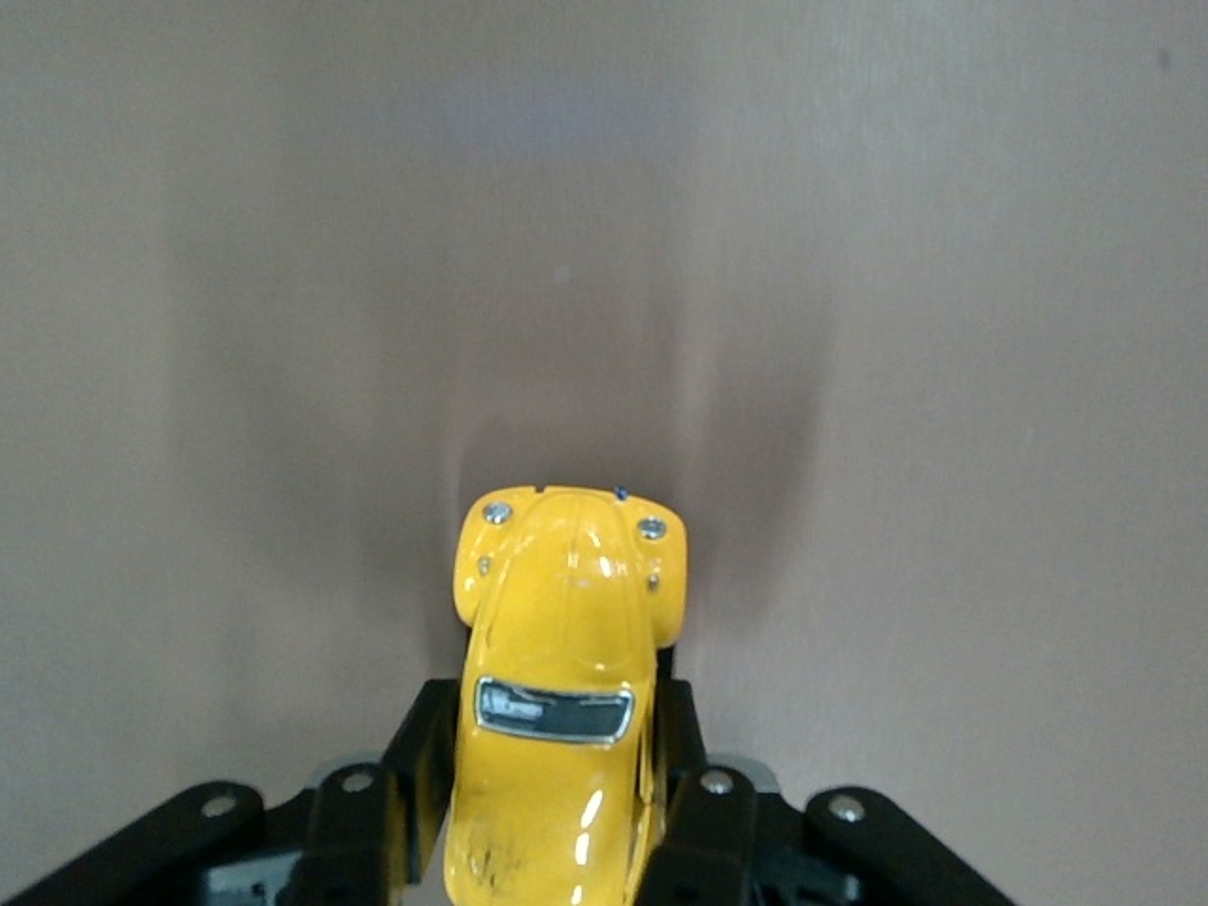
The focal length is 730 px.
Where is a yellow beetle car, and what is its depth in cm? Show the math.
Pixel: (565, 708)
Endpoints: (462, 694), (652, 701)
Span in the image = √((652 − 462)² + (701 − 694)²) = 190 px
Actual span ≈ 3.6 cm
Distance = focal length × actual span / span in the image = 730 × 3.6 / 190 = 13.8 cm
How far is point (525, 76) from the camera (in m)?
0.148
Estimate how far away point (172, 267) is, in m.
0.159
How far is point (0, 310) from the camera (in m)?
0.163
